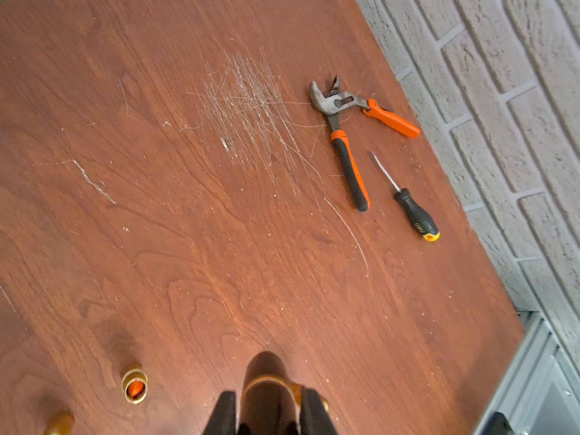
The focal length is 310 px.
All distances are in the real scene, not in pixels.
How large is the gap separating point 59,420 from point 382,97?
0.55m

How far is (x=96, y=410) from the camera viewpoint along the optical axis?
25.4cm

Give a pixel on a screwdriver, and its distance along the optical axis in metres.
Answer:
(409,207), 0.483 metres

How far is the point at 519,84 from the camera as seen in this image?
0.48m

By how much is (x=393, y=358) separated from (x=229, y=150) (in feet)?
1.10

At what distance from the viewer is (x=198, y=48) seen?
0.37 metres

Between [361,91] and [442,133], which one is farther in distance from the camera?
[442,133]

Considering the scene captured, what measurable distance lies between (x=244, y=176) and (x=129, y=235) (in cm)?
14.1

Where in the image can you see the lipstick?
(265,373)

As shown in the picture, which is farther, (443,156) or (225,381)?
(443,156)

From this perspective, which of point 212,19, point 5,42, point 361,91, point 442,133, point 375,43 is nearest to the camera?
point 5,42

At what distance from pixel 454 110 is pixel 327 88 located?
24.7 centimetres

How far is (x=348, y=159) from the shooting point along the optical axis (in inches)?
17.08

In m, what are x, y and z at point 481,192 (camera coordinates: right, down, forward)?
(0.347, -0.042, 0.589)

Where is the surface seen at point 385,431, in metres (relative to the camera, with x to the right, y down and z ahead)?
(0.119, 0.254, 0.396)

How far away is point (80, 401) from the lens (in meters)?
0.25

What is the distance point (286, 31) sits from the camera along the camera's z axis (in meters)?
0.44

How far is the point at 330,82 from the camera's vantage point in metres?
0.46

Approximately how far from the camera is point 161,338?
0.29 m
